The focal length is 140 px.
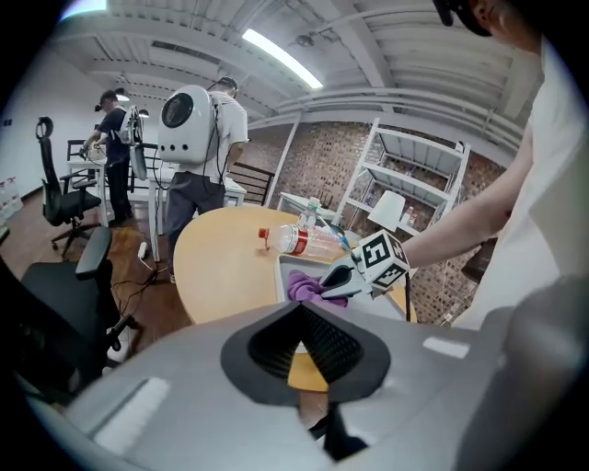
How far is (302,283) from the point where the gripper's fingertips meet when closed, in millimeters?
186

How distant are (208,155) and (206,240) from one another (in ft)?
2.113

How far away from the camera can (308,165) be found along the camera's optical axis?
8.157 ft

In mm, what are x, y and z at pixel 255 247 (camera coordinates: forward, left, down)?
(444, 137, 42)

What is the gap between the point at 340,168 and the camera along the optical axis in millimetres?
2074

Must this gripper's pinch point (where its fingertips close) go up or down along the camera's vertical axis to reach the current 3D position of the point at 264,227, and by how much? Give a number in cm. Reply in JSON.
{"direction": "up", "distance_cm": 8.7}

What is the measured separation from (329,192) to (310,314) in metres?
2.332

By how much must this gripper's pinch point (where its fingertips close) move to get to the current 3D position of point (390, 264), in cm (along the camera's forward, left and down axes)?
(8.4, -14.0, -0.7)

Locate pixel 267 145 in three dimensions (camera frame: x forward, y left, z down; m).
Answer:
(3.322, 0.803, -2.405)

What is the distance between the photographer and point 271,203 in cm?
318.2

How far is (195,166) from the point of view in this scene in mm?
684

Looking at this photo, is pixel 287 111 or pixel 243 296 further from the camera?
pixel 287 111

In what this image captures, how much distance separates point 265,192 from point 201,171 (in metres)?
2.527

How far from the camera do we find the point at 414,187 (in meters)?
1.115

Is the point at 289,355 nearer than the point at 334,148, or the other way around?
the point at 289,355

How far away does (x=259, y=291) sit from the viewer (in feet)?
0.961

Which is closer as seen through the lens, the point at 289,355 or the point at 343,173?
the point at 289,355

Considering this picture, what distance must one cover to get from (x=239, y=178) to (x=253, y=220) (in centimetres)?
344.3

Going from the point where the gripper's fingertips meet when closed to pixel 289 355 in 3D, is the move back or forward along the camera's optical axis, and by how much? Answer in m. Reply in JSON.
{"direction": "back", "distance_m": 0.024}

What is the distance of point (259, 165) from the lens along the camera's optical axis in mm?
3547

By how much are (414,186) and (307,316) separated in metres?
1.607

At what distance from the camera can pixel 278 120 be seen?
303.7cm

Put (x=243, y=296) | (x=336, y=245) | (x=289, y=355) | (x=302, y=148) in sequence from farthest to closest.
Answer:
1. (x=302, y=148)
2. (x=336, y=245)
3. (x=243, y=296)
4. (x=289, y=355)

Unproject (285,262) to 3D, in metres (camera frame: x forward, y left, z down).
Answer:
(0.400, 0.034, 0.081)

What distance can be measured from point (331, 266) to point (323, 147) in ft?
8.466

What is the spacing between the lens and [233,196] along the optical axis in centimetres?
113.5

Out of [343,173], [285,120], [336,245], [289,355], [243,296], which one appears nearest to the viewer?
[289,355]
